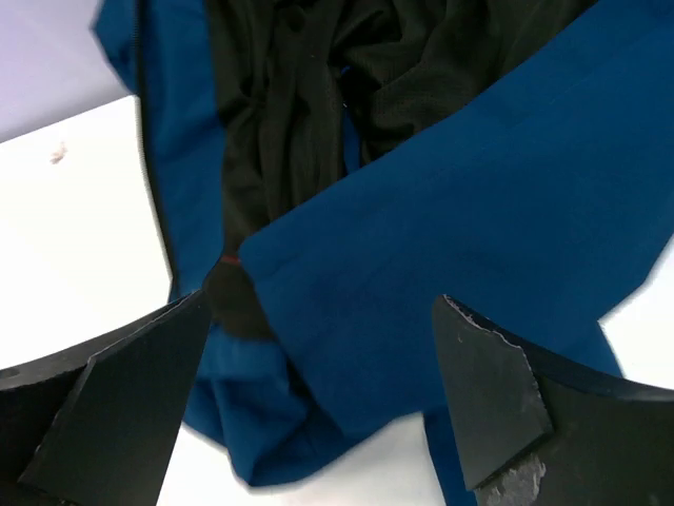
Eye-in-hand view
**How far is the dark zipper from me, looking through this camera (m)?**
0.279 m.

**Does the end effector have to travel left to line up with the dark zipper? Reply YES or NO.**
YES.

